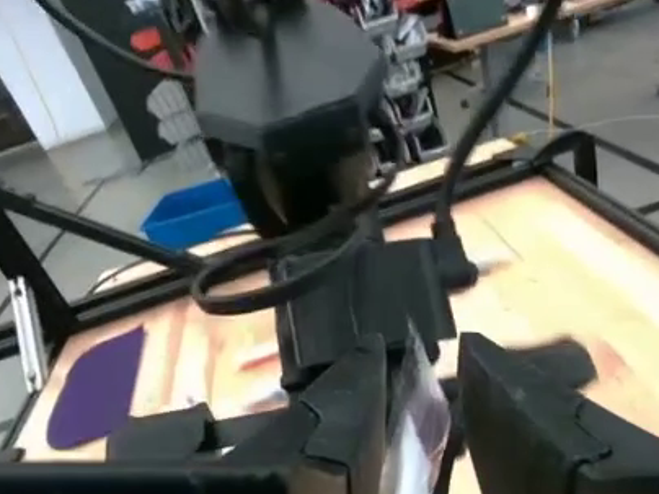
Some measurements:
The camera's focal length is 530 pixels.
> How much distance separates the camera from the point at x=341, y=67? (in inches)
6.8 in
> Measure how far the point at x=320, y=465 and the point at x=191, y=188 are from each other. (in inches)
101.7 in
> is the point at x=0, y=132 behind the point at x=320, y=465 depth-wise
yes
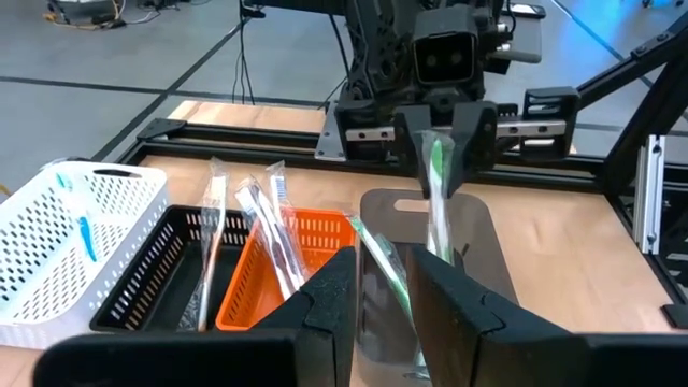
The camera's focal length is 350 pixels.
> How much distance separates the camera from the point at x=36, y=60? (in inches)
114.2 in
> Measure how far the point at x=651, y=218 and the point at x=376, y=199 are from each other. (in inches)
14.0 in
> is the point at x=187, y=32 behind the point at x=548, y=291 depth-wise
yes
